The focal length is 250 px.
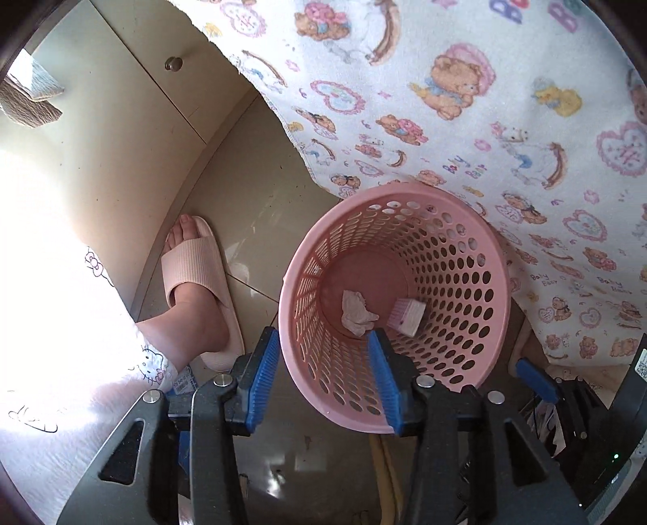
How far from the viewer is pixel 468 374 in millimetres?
226

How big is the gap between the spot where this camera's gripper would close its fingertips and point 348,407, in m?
0.140

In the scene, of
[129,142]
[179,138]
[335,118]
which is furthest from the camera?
[179,138]

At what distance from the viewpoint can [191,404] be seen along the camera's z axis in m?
0.063

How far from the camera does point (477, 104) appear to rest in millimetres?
70

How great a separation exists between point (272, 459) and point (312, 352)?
14.55 inches

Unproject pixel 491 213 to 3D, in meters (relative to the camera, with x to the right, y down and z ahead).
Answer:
(0.150, -0.050, 0.179)

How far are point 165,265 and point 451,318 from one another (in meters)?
0.442

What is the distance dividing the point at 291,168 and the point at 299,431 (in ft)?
1.641

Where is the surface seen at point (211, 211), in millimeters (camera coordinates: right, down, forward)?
(-197, -104, 404)

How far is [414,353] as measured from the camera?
1.079 ft

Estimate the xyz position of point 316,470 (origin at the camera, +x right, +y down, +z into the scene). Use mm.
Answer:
(-13, 445, 418)

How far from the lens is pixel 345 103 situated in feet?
0.412

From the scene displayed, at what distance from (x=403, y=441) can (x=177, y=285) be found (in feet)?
1.771

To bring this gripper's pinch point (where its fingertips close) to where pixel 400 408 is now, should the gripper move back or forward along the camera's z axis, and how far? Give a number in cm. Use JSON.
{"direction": "back", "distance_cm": 6.4}

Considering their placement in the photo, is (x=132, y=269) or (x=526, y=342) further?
(x=526, y=342)

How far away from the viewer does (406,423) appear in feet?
0.202

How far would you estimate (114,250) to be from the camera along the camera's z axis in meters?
0.257

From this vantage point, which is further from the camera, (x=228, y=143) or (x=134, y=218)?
(x=228, y=143)

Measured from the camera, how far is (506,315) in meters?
0.209

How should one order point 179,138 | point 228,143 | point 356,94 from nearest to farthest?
point 356,94
point 179,138
point 228,143

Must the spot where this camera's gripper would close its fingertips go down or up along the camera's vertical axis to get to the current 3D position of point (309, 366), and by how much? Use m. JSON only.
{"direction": "down", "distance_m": 0.060}

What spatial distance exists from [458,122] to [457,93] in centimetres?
2.1

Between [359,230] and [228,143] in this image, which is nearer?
[359,230]

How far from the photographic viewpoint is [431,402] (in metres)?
0.065

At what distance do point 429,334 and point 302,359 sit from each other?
0.700 ft

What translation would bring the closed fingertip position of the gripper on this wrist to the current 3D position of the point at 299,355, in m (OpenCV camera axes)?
(-0.019, 0.042, 0.083)
